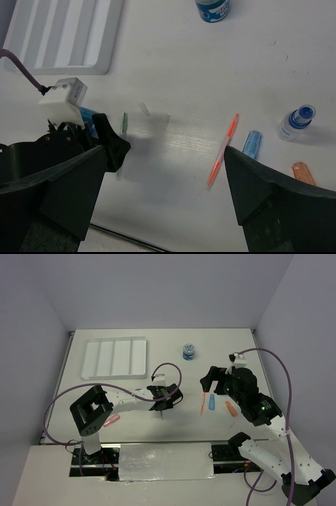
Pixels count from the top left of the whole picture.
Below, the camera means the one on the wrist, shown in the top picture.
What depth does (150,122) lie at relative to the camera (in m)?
0.428

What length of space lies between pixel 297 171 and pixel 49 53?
0.631 metres

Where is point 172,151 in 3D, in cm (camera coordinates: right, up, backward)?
(0.0, -5.3, -40.0)

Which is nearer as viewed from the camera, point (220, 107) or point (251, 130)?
point (251, 130)

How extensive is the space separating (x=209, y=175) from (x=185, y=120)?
4.44 inches

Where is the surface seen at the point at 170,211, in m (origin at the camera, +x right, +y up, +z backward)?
(-0.003, -0.160, -0.379)

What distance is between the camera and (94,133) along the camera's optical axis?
0.341 m

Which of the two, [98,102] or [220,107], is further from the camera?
[98,102]

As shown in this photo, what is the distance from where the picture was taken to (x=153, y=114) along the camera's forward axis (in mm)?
428

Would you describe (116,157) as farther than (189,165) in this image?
No

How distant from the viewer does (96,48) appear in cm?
51.6

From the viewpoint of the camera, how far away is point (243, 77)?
1.242ft

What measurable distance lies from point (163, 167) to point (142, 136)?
7.9 cm

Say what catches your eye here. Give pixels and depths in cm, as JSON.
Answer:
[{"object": "blue cap", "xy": [297, 123], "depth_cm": 24.2}]

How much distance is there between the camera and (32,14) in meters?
0.640

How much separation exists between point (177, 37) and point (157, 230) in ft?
1.286

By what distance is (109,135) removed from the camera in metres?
0.331

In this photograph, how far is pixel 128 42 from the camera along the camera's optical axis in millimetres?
488
